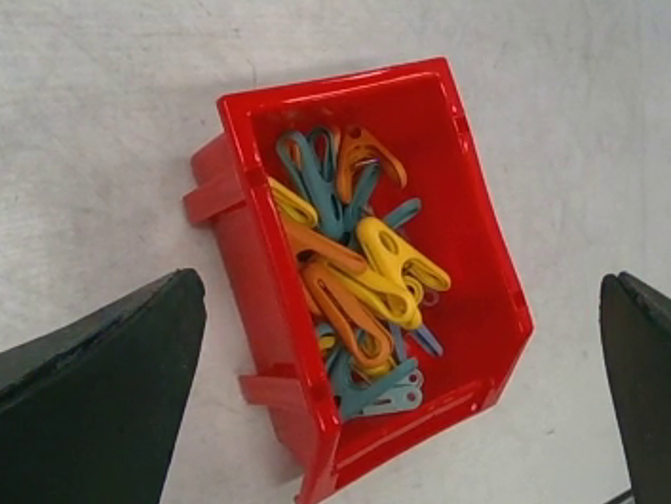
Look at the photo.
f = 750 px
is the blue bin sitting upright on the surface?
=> the bin is actually red, not blue, and it's sitting upright.
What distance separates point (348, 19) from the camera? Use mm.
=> 426
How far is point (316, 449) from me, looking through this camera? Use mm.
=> 313
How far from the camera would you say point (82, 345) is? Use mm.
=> 108
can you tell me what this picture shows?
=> a red plastic bin holding orange, yellow and teal clips sits on a pale, scuffed surface, with dark gripper fingers at both sides.
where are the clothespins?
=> inside the bin
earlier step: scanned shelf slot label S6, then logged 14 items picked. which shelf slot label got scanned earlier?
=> the scanned shelf slot label was S6.
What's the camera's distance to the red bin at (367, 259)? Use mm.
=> 368
